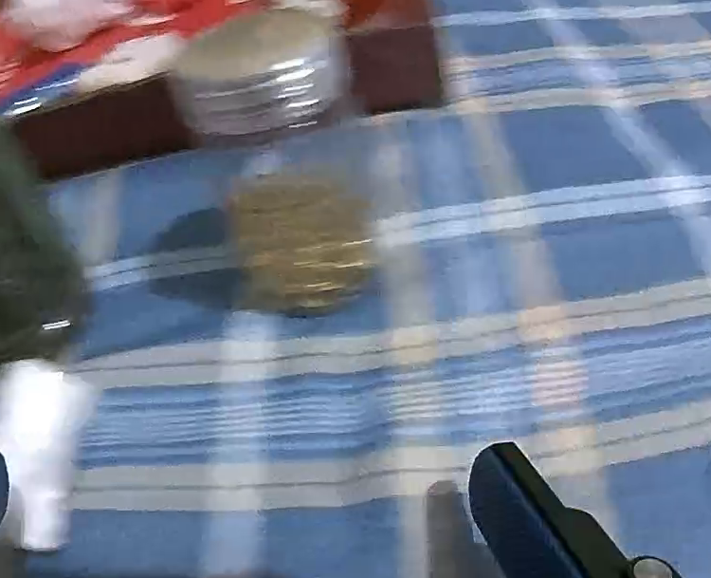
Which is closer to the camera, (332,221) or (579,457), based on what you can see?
(579,457)

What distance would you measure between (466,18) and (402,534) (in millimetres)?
264

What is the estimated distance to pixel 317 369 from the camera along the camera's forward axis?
0.523ft

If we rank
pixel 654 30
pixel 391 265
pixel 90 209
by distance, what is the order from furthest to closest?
pixel 654 30 > pixel 90 209 > pixel 391 265

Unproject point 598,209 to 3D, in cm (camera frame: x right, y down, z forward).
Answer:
(8.3, -2.6, 18.5)

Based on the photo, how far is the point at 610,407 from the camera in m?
0.139

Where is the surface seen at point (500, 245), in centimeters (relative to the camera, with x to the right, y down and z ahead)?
(4.6, -1.3, 18.0)

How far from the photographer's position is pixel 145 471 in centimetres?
14.2

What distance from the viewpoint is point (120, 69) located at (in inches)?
10.45

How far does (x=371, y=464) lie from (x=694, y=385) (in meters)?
0.090

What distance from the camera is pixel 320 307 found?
174 millimetres

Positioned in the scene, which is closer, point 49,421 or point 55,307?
point 49,421

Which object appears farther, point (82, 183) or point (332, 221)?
point (82, 183)

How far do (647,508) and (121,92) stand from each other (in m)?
0.220

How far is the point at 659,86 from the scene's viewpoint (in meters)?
0.230

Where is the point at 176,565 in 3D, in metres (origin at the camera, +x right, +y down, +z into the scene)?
(-0.040, 0.066, 0.124)

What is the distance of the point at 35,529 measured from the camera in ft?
0.415

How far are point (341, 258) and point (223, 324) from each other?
0.041 meters

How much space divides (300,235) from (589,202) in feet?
0.333

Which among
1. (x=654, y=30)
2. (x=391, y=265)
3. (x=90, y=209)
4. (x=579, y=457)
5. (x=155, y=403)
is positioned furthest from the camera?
(x=654, y=30)

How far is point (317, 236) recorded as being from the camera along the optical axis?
158mm

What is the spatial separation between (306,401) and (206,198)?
0.099 m

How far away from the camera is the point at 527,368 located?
0.494 feet
